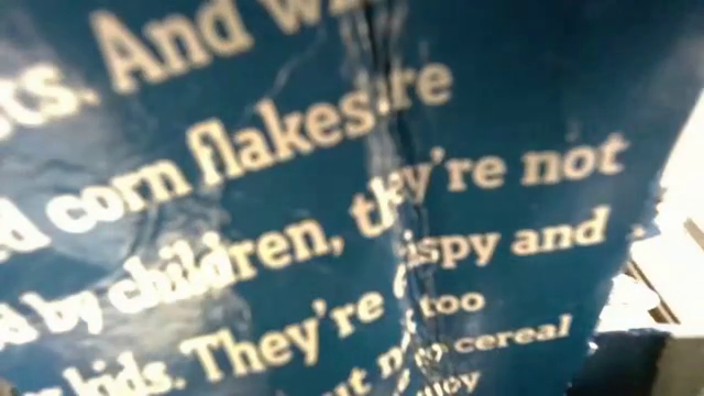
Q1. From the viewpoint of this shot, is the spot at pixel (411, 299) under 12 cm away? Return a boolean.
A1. true

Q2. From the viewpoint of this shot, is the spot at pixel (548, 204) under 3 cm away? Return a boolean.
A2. false

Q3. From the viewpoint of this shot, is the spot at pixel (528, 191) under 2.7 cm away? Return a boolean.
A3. false

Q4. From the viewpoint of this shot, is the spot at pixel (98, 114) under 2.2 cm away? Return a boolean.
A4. false

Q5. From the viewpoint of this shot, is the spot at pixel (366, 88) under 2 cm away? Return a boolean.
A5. false

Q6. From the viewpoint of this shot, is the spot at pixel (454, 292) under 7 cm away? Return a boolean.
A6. true

